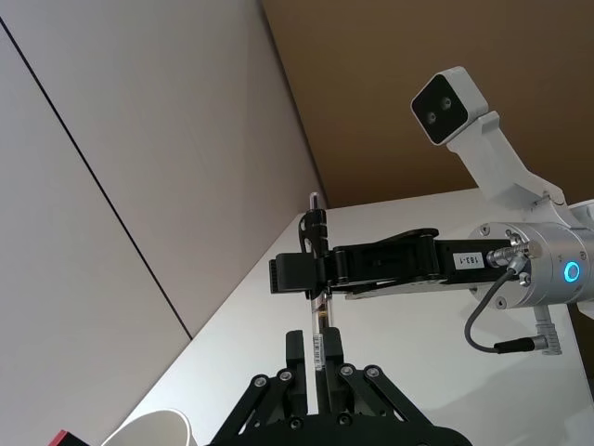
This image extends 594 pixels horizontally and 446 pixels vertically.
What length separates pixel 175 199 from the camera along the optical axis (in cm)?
59.3

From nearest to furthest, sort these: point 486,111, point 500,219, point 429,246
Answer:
point 429,246, point 486,111, point 500,219

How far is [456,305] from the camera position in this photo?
471 mm

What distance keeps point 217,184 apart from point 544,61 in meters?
0.636

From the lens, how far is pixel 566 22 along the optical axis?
0.618 meters

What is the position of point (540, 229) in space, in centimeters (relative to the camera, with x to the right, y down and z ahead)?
(15.5, 0.8, 23.3)

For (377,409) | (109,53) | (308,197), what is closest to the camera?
(377,409)

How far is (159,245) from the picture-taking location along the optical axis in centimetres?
55.7

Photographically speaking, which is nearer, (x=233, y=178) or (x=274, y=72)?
(x=233, y=178)

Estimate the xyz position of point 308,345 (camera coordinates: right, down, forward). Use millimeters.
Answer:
(13, 172, 493)

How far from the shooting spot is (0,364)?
37.0 centimetres

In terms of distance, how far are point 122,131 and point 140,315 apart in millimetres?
263

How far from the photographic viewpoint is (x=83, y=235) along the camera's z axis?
0.459 meters

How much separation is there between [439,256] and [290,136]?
0.757m

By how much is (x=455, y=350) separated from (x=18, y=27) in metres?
0.618

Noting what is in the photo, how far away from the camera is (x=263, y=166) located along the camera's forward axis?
2.634 ft

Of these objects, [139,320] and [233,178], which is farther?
[233,178]

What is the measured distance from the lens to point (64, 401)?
1.363ft

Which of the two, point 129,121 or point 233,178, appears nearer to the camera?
point 129,121

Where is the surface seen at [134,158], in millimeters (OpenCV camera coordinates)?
(-241, -87, 533)

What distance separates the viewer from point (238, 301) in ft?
2.117

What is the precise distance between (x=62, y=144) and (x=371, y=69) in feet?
1.993

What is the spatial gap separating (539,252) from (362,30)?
0.674m
